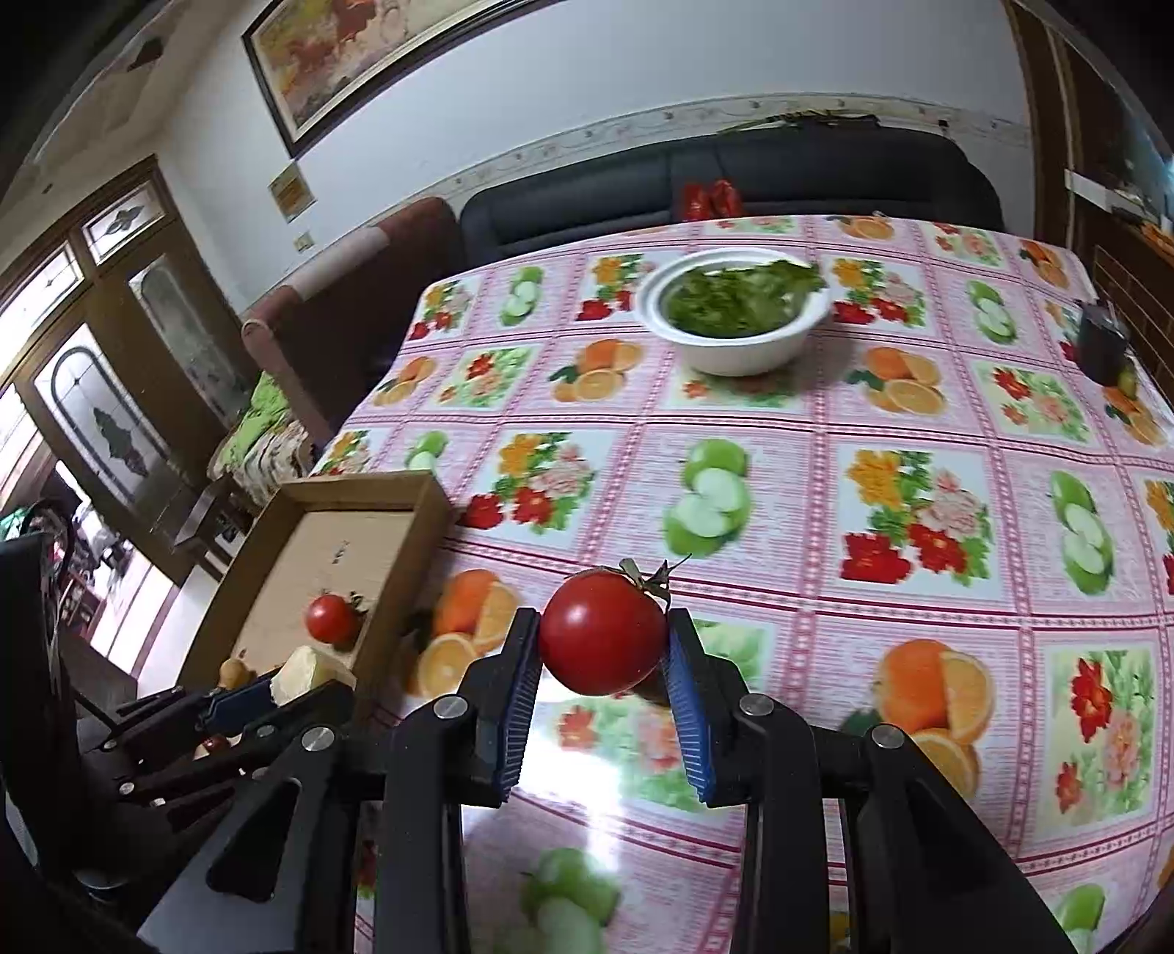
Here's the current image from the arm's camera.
Operator: To pick up the soft tomato, how wide is it across? No need to be exact.
Robot: The real-world width of the soft tomato is close to 3 centimeters.
Operator: Give me the depth of the soft tomato. No need to be exact.
Robot: Looking through the camera, the soft tomato is about 11 centimeters away.
